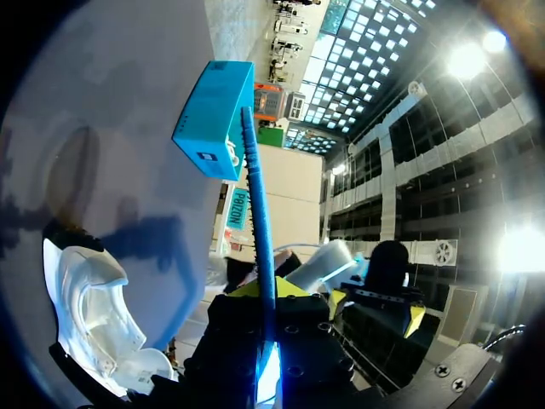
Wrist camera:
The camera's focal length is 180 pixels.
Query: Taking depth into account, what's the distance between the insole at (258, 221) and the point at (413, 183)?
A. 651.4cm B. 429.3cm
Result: A
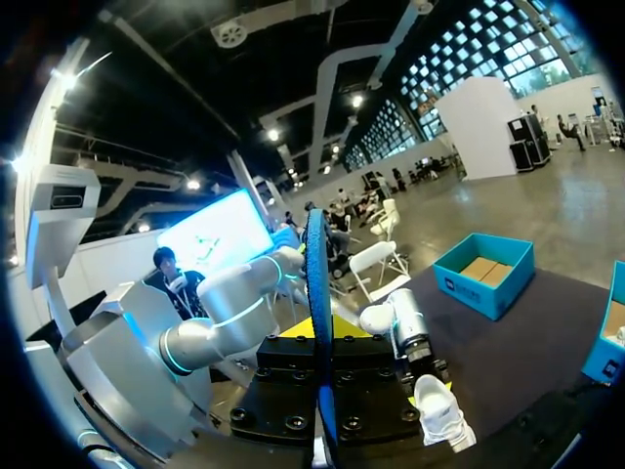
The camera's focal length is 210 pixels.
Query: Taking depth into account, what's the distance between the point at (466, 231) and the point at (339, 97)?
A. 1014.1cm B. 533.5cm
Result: B
